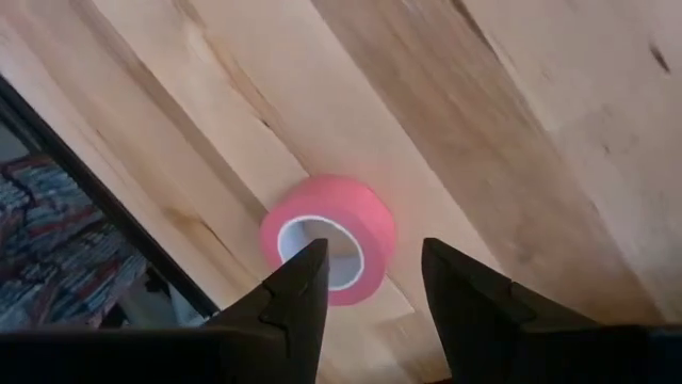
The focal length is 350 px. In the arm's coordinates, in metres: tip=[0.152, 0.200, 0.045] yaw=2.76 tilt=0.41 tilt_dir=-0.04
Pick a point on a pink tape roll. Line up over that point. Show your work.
Pink tape roll: pixel (330, 198)
Going straight down, the gripper lands at: (418, 176)
Gap right in the picture ≈ -0.035 m
Gap up in the picture ≈ -0.007 m
Picture right, in the arm's axes = (cos(yaw), sin(yaw)) = (cos(2.76), sin(2.76)) = (-0.928, 0.372)
Picture up, in the arm's axes = (-sin(yaw), cos(yaw)) = (-0.372, -0.928)
Move = gap right * picture right + gap up * picture up = -0.035 * (-0.928, 0.372) + (-0.007) * (-0.372, -0.928) = (0.035, -0.007) m
Target = tip + move = (0.152, 0.200) + (0.035, -0.007) = (0.187, 0.193) m
Length of the move = sqrt(0.035^2 + (-0.007)^2) = 0.036 m
Lined up to begin with (within 0.02 m)? 0.036 >= 0.02, so no
